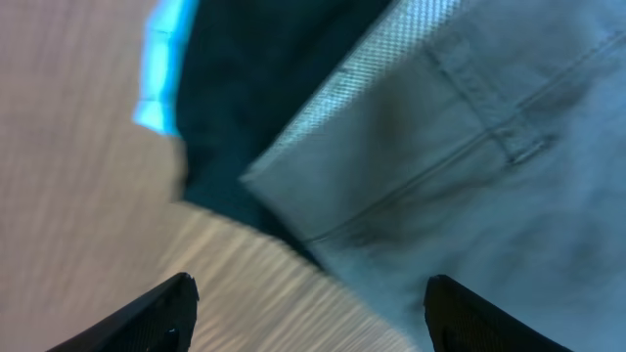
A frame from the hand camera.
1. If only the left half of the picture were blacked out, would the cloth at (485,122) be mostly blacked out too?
no
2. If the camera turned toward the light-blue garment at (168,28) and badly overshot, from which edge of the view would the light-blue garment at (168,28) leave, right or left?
right
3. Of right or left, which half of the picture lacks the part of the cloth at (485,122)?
left
